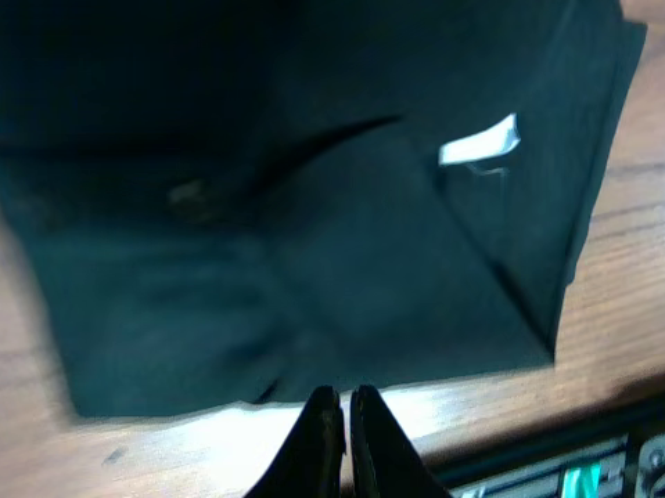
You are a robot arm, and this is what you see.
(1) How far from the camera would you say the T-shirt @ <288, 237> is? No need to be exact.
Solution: Estimated at 7in.
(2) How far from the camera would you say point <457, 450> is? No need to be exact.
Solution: Estimated at 10in.
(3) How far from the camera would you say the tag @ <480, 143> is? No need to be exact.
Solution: Estimated at 7in.
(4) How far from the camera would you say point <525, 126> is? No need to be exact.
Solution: Estimated at 7in.
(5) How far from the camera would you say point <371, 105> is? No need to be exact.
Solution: Estimated at 7in.
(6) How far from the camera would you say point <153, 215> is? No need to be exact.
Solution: Estimated at 7in.
